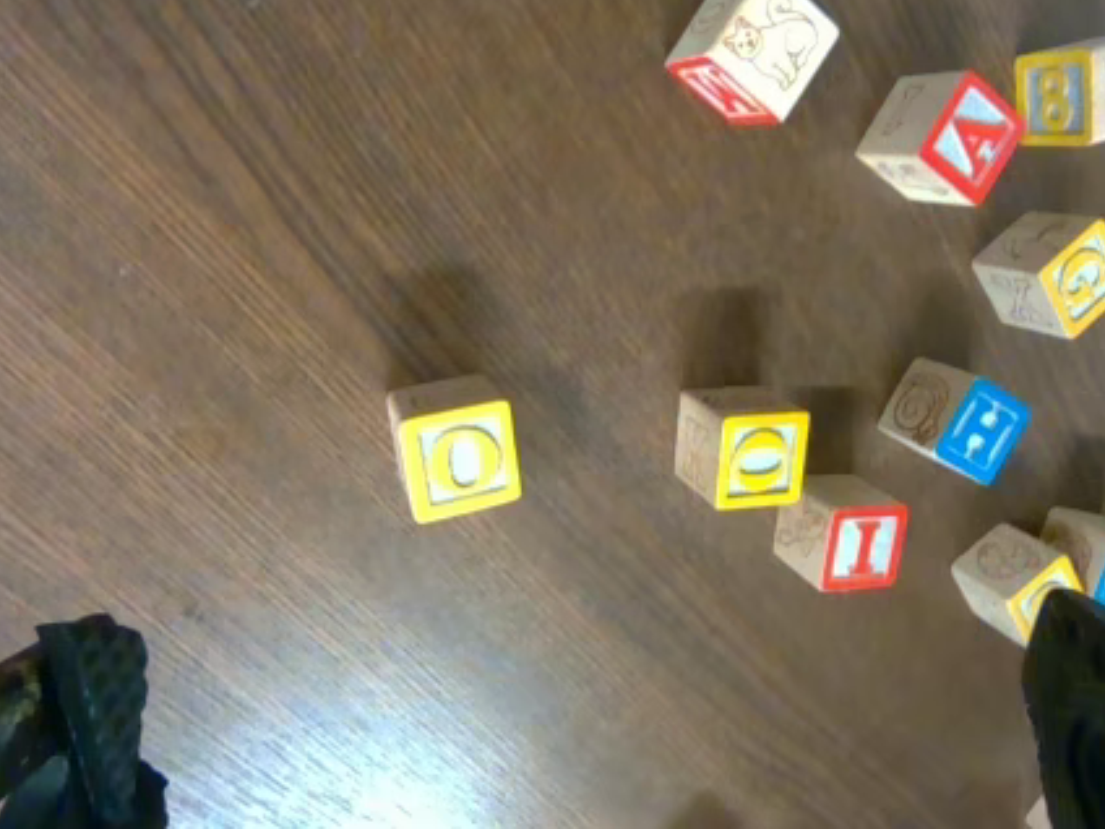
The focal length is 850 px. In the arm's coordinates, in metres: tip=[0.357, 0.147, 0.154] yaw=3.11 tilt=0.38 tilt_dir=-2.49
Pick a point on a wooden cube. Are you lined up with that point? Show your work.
Wooden cube: at (757, 43)
Where the gripper would land: (388, 358)
Gap right in the image ≈ 0.097 m
Gap up in the image ≈ 0.089 m
Image right, in the arm's axes = (cos(yaw), sin(yaw)) = (cos(3.11), sin(3.11)) = (-1.000, 0.032)
Image up, in the arm's axes = (-sin(yaw), cos(yaw)) = (-0.032, -1.000)
Move = gap right * image right + gap up * image up = 0.097 * (-1.000, 0.032) + 0.089 * (-0.032, -1.000) = (-0.100, -0.086) m
New position = tip + move = (0.357, 0.147) + (-0.100, -0.086) = (0.257, 0.061) m
Distance to move = sqrt((-0.100)^2 + (-0.086)^2) = 0.132 m
Lined up (within 0.02 m)? 0.132 >= 0.02, so no
